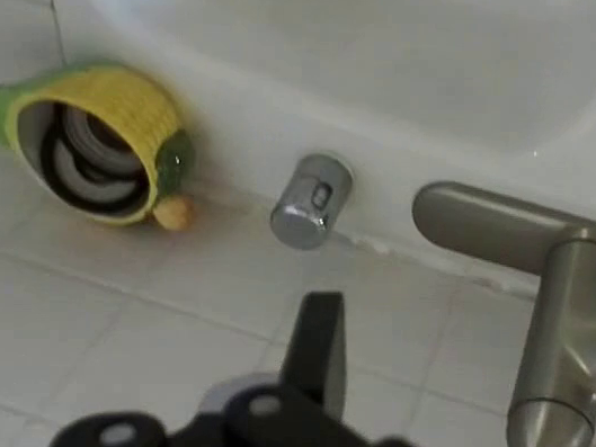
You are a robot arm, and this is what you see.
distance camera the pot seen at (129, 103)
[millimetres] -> 583 millimetres.
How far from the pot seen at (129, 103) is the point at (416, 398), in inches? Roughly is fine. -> 11 inches.
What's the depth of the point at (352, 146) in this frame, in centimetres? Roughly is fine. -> 58 centimetres.
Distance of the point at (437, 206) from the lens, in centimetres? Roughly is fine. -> 58 centimetres.
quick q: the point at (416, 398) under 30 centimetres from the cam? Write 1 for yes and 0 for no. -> 0
